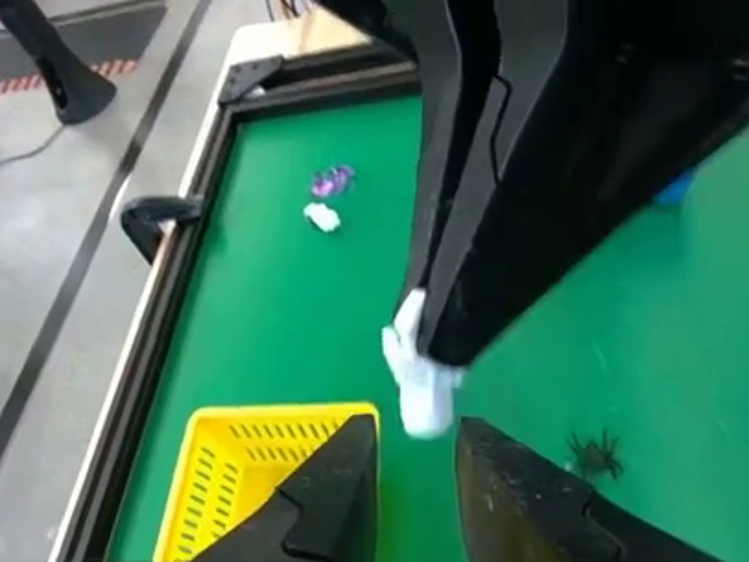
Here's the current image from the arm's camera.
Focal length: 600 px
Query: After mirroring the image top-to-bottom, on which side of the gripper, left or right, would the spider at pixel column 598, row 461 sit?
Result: Right
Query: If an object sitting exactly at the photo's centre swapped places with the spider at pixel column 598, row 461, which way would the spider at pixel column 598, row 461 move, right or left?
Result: Left
